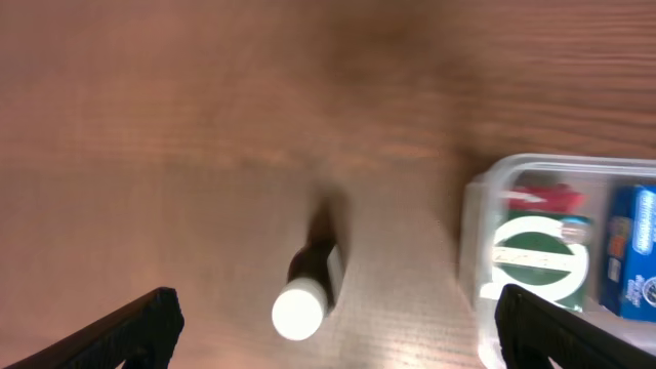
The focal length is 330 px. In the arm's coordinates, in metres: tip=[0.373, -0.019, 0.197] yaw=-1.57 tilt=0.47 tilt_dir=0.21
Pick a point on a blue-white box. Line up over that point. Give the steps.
Blue-white box: pixel (629, 265)
Going straight down, the gripper lands at: (353, 223)
Gap right in the picture ≈ 0.207 m
Gap up in the picture ≈ -0.025 m
Picture right, in the arm's axes = (cos(yaw), sin(yaw)) = (cos(-1.57), sin(-1.57)) = (0.001, -1.000)
Picture up, in the arm's axes = (-sin(yaw), cos(yaw)) = (1.000, 0.001)
Move = gap right × picture right + gap up × picture up = 0.207 × (0.001, -1.000) + (-0.025) × (1.000, 0.001) = (-0.025, -0.207) m
Goal = tip + move = (0.373, -0.019) + (-0.025, -0.207) = (0.348, -0.226) m
Length of the move = √((-0.025)² + (-0.207)²) = 0.209 m
Already lined up (within 0.02 m)? 0.209 ≥ 0.02, so no
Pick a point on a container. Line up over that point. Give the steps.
Container: pixel (592, 174)
Going straight down, the gripper lands at: (353, 223)
Gap right in the picture ≈ 0.200 m
Gap up in the picture ≈ 0.045 m
Picture right, in the arm's axes = (cos(yaw), sin(yaw)) = (cos(-1.57), sin(-1.57)) = (0.001, -1.000)
Picture up, in the arm's axes = (-sin(yaw), cos(yaw)) = (1.000, 0.001)
Move = gap right × picture right + gap up × picture up = 0.200 × (0.001, -1.000) + 0.045 × (1.000, 0.001) = (0.045, -0.200) m
Goal = tip + move = (0.373, -0.019) + (0.045, -0.200) = (0.418, -0.219) m
Length of the move = √(0.045² + (-0.200)²) = 0.205 m
Already lined up (within 0.02 m)? 0.205 ≥ 0.02, so no
